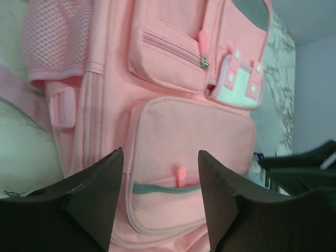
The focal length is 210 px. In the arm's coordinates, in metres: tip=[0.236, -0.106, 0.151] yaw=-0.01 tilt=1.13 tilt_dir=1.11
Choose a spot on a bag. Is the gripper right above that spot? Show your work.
Bag: pixel (173, 63)
Where the gripper would land: (127, 152)
Error right in the image: about 0.038 m
Error up in the image: about 0.086 m
Image right, in the arm's axes = (cos(yaw), sin(yaw)) = (cos(-0.01), sin(-0.01)) = (1.000, -0.010)
Image up, in the arm's axes = (-sin(yaw), cos(yaw)) = (0.010, 1.000)
Move = error right * image right + error up * image up = 0.038 * (1.000, -0.010) + 0.086 * (0.010, 1.000) = (0.039, 0.086) m
New position = tip + move = (0.236, -0.106) + (0.039, 0.086) = (0.275, -0.020) m
Length of the move = sqrt(0.039^2 + 0.086^2) = 0.094 m
Lined up (within 0.02 m)? 0.094 >= 0.02, so no
